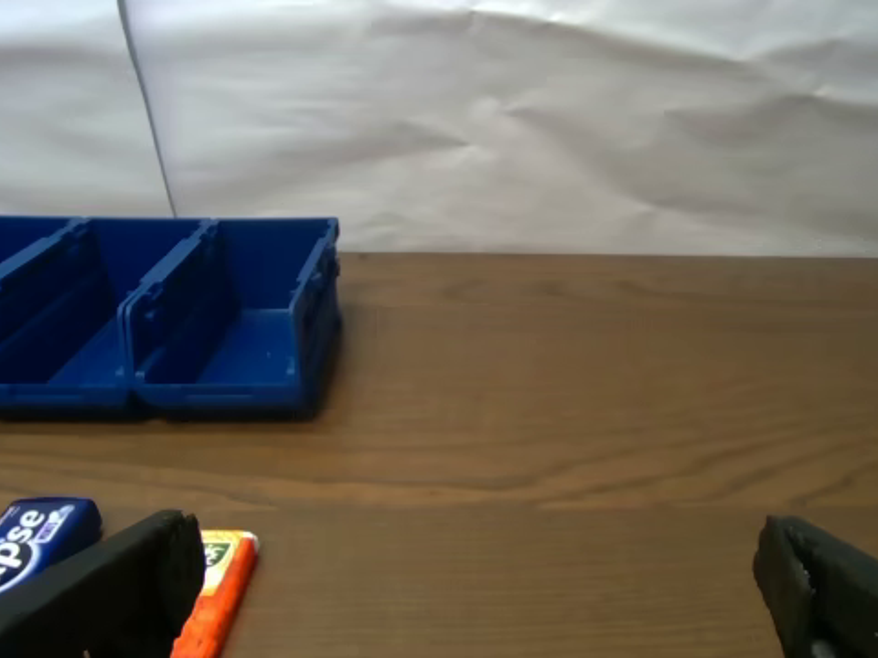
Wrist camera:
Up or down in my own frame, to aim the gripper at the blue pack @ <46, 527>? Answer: Down
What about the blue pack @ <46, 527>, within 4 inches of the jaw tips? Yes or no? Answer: No
